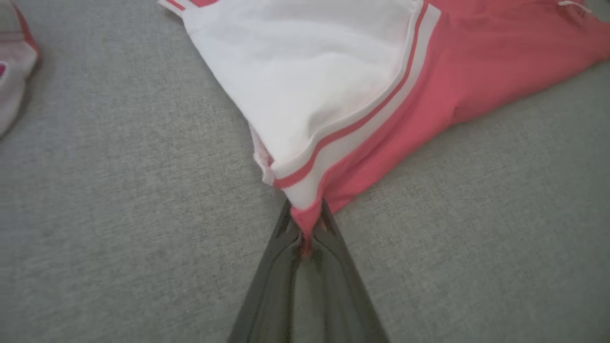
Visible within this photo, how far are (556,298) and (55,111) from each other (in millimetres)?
276

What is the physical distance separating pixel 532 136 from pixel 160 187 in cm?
21.7

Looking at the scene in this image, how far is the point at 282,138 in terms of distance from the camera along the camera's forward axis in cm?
9.0

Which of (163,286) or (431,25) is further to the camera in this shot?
(431,25)

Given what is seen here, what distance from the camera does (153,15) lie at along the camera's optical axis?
14.5 centimetres

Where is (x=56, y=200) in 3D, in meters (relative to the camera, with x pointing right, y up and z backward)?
(-0.101, -0.015, -0.091)

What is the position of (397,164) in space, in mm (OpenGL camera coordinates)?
(48, 0, -119)

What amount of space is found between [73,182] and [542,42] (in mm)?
310

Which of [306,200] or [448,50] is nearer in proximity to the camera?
[306,200]

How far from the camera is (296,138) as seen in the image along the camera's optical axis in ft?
0.29

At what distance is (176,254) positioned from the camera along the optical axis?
90 millimetres

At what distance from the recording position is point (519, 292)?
112 millimetres

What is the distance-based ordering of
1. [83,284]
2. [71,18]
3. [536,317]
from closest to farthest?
[83,284] < [536,317] < [71,18]

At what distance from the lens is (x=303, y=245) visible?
3.25 inches

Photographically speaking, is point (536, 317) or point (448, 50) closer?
point (536, 317)

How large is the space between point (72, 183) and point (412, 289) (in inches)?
6.00

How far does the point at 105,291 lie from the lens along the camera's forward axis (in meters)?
0.08

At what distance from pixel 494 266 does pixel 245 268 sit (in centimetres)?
12.0

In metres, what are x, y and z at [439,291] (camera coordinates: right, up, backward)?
(0.061, -0.057, -0.103)

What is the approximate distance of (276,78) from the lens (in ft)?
0.36

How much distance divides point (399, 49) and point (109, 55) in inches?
6.32

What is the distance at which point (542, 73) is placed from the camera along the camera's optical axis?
0.15 metres

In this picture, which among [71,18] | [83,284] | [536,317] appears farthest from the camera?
[71,18]
